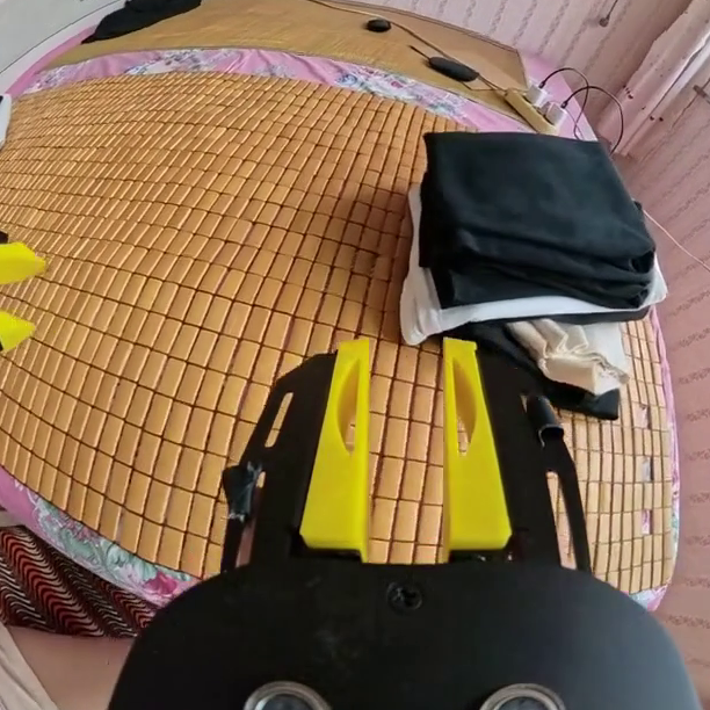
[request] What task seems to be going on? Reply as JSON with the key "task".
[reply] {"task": "folding and stacking clothes"}
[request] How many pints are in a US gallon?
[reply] 8 pints
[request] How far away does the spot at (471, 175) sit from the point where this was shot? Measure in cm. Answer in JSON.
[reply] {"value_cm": 31.6}
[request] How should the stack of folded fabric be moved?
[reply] Support it from underneath and keep it level so the folded layers don't slip or come undone.
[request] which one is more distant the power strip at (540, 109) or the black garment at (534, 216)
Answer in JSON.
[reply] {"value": "power strip"}
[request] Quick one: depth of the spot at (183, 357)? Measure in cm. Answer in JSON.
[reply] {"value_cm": 34.2}
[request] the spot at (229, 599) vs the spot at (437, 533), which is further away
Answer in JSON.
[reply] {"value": "spot at (437, 533)"}
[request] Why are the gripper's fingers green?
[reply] They aren't green; the gripper's fingers are yellow.
